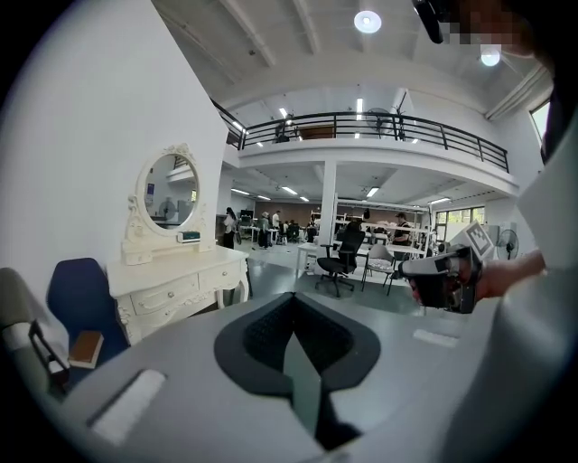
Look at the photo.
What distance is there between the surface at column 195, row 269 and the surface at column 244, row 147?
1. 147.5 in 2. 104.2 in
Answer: 1. 147.5 in
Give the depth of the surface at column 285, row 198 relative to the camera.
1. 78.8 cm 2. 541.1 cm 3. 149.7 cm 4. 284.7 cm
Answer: 2. 541.1 cm
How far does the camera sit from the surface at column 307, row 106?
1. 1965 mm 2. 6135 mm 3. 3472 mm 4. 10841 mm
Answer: 3. 3472 mm
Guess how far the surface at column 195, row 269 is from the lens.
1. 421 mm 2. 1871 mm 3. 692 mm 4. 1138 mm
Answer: 3. 692 mm
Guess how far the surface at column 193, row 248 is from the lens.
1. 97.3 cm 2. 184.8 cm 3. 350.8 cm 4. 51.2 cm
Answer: 1. 97.3 cm
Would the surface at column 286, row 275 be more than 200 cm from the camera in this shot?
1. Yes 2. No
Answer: 1. Yes
